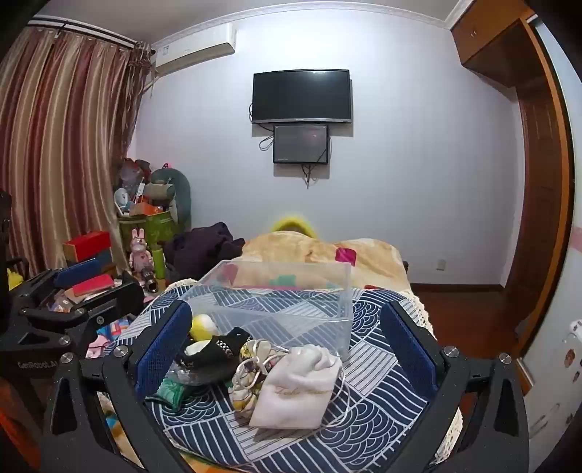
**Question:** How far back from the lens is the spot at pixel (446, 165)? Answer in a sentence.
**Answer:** The camera sees the spot at pixel (446, 165) at a depth of 52.7in.

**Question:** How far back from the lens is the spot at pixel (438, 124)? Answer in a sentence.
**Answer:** The camera sees the spot at pixel (438, 124) at a depth of 49.5in.

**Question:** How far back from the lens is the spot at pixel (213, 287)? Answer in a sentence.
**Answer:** The camera sees the spot at pixel (213, 287) at a depth of 16.1in.

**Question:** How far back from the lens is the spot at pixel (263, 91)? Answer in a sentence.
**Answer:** The camera sees the spot at pixel (263, 91) at a depth of 55.6in.

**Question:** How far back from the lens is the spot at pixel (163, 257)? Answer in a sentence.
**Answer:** The camera sees the spot at pixel (163, 257) at a depth of 42.1in.

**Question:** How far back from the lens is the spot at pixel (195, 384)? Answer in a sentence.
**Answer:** The camera sees the spot at pixel (195, 384) at a depth of 8.3in.

